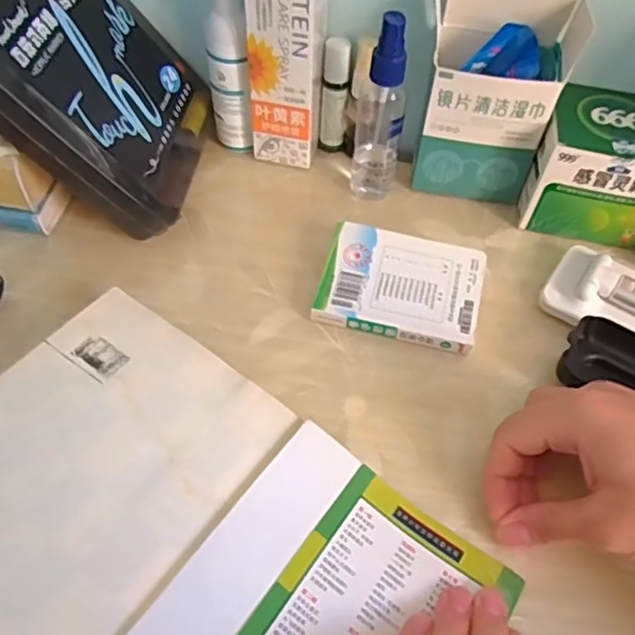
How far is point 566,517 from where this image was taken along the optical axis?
254mm

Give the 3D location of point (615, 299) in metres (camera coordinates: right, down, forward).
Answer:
(0.191, -0.012, 0.366)

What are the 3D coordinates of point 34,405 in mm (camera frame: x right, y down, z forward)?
(-141, 44, 296)

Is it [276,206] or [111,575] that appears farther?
[276,206]

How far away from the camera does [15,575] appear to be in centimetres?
24.9

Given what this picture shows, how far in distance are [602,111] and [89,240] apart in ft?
1.172

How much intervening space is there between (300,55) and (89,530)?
306mm

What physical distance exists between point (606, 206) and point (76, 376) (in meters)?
0.353

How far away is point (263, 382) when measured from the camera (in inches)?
13.38

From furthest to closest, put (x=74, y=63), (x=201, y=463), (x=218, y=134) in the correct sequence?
1. (x=218, y=134)
2. (x=74, y=63)
3. (x=201, y=463)

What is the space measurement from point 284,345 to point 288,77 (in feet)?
0.597

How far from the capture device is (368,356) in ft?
1.165

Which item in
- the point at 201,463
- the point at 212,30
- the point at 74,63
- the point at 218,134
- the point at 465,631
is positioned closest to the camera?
the point at 465,631

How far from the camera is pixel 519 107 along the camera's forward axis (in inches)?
14.90

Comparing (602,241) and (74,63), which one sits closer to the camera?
(74,63)

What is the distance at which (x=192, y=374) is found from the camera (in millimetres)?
315

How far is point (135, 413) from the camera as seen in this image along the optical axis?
0.299 meters

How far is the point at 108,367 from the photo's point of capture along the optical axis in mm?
314

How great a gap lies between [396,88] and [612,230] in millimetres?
183

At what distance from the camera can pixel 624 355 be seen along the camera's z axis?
0.350 meters

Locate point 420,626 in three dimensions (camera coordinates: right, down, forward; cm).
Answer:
(4.6, 13.9, 25.3)

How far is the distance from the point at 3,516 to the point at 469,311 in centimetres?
27.0

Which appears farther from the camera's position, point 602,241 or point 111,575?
point 602,241
